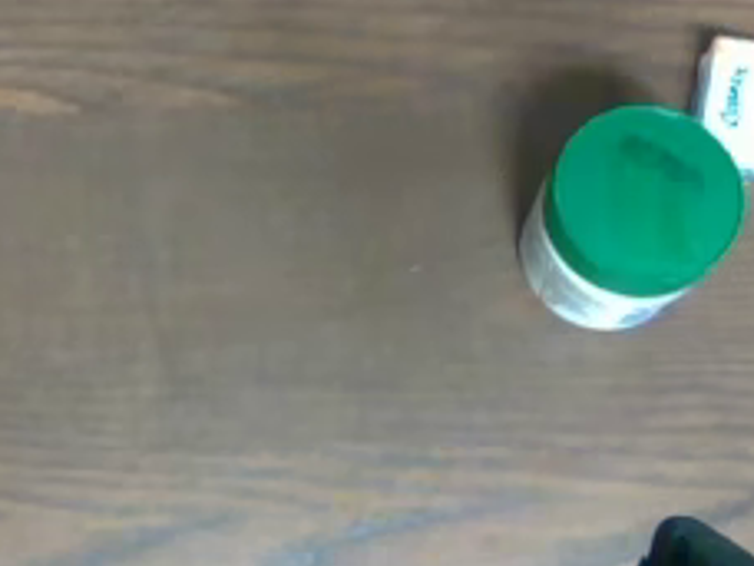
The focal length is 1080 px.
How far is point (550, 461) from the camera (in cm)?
43.0
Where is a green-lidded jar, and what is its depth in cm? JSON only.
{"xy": [636, 216], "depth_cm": 37.1}
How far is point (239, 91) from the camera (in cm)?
49.3
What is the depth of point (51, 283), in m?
0.474
